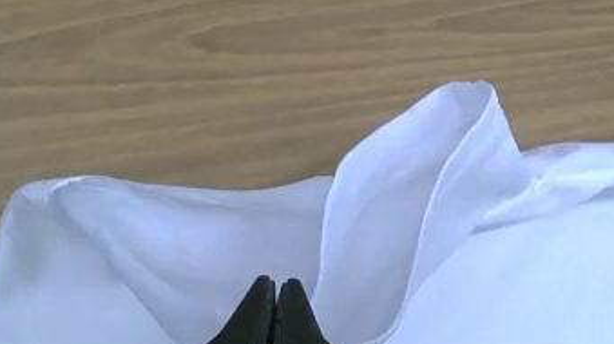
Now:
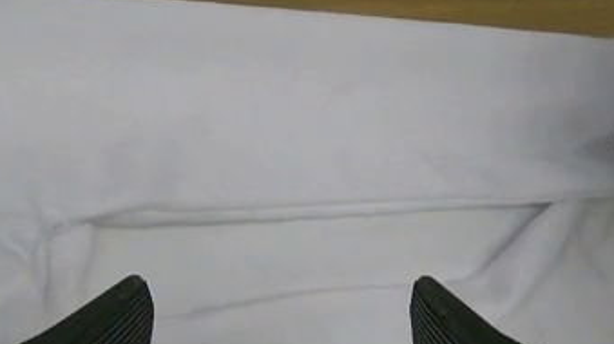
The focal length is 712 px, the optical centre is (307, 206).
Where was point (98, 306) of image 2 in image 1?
on the gripper
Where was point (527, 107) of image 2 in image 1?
out of view
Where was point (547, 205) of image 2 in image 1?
out of view
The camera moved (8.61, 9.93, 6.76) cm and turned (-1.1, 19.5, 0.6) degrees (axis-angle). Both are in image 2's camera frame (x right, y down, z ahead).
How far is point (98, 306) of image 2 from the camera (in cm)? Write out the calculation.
Same point in image 1: it moves with the camera, so can't triangulate
Depth by eye ≈ 12.5 cm
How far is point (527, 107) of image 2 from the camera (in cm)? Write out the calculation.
Same point in image 1: out of view, so can't triangulate
Depth by eye ≈ 38.8 cm
